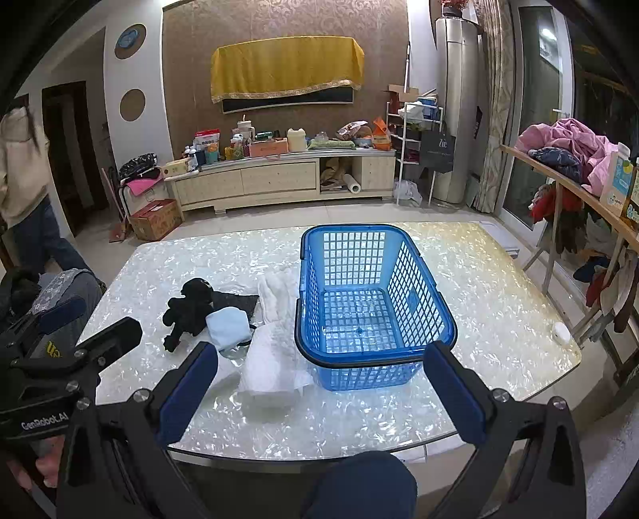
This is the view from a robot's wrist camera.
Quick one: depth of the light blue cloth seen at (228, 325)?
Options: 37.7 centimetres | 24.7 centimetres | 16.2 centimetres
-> 37.7 centimetres
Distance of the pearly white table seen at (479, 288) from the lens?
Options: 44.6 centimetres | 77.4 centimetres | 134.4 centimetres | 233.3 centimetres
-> 44.6 centimetres
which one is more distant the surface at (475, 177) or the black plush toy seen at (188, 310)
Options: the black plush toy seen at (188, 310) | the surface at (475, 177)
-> the surface at (475, 177)
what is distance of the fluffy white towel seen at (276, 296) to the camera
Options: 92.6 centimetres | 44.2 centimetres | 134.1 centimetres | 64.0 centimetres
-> 44.2 centimetres
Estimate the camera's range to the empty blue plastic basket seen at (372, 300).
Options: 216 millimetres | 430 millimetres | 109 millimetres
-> 430 millimetres
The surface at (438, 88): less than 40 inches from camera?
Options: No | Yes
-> No
